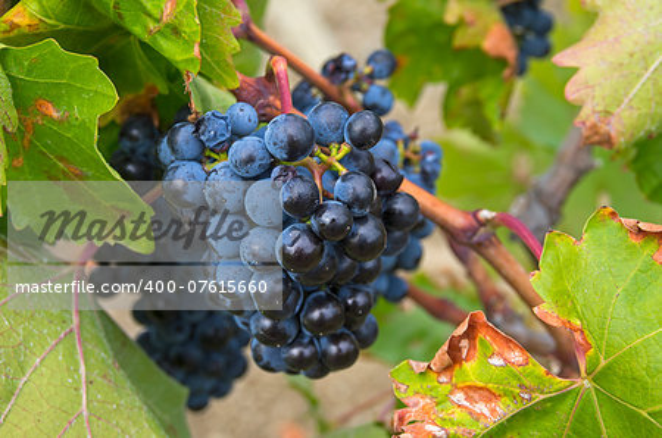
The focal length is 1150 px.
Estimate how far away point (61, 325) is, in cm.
38.5
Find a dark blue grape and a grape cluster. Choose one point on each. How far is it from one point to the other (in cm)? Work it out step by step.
Dark blue grape: pixel (290, 138), depth ≈ 32.1 cm
Grape cluster: pixel (306, 224), depth ≈ 33.2 cm
Gap across the image ≈ 2.4 cm
Depth gap = 33.2 - 32.1 = 1.1 cm
Straight-line distance = √(gap across the image² + depth gap²) = √(2.4² + 1.1²) = 2.6 cm
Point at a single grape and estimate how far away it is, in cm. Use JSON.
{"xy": [225, 188], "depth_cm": 33.4}
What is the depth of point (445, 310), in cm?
50.0
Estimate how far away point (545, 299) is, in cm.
34.7
